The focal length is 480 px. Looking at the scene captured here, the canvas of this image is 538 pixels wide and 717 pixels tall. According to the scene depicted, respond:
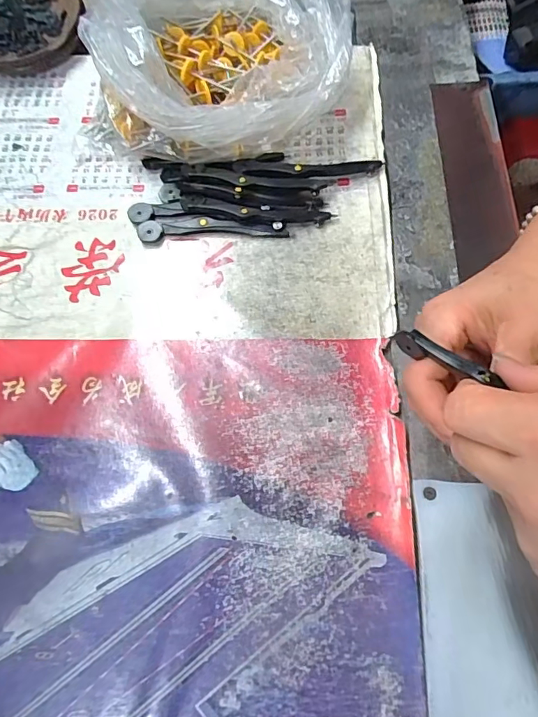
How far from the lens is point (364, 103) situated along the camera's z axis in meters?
0.398

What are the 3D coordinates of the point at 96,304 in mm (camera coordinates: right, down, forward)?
(-126, -40, 357)

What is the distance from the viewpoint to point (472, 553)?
281mm

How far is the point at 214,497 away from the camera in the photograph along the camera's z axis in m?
0.306

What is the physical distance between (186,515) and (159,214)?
0.221 metres

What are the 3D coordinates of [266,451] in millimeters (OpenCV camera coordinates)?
(-1, 60, 316)

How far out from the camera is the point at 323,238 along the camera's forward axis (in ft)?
1.185

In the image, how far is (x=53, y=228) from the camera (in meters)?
0.379

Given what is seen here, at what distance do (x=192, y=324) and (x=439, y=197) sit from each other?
213 millimetres

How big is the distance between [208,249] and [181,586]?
230 millimetres

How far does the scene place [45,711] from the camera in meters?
0.277

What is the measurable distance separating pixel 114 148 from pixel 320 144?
0.167 m

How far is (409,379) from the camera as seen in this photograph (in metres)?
0.262

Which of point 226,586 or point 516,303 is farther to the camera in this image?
point 226,586

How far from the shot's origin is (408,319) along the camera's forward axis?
0.337 m

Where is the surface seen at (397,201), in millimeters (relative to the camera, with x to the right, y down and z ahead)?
(99, -121, 369)

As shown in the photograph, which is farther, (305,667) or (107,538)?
(107,538)

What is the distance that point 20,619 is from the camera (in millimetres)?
292

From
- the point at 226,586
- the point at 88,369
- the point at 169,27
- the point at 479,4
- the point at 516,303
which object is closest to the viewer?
the point at 516,303

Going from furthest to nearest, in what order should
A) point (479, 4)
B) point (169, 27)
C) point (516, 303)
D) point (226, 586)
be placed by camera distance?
point (479, 4), point (169, 27), point (226, 586), point (516, 303)

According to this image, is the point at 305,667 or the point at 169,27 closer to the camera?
the point at 305,667

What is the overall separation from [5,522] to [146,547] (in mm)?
91

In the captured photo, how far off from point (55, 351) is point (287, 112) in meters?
0.237
